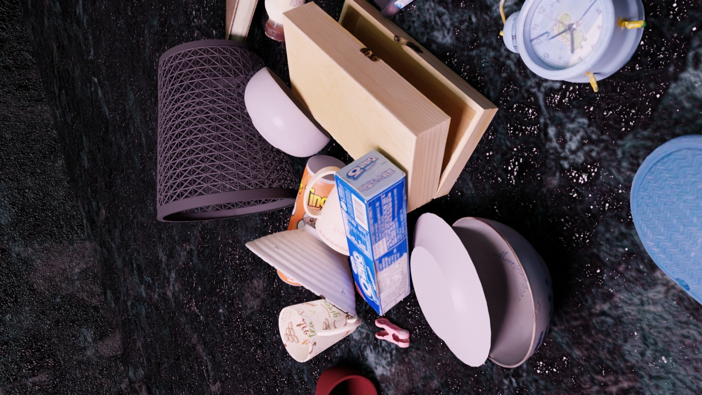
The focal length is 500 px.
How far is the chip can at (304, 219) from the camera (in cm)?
75.7
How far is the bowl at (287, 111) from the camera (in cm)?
69.6
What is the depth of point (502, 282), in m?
0.464
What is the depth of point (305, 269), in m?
0.651
